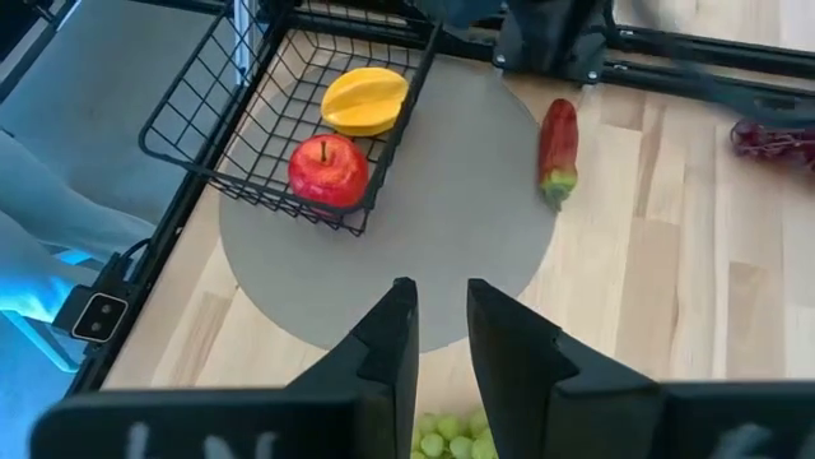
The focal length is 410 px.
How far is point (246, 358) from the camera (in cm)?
40.6
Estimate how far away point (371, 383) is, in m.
0.056
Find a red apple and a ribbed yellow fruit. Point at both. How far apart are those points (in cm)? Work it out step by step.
Red apple: at (329, 163), depth: about 39.7 cm
Ribbed yellow fruit: at (363, 97), depth: about 44.7 cm
Difference in the image plane: about 8.5 cm
Depth difference = 44.7 - 39.7 = 5.0 cm
Distance = sqrt(difference in the image plane^2 + depth difference^2) = sqrt(8.5^2 + 5.0^2) = 9.9 cm
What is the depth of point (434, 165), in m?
0.470
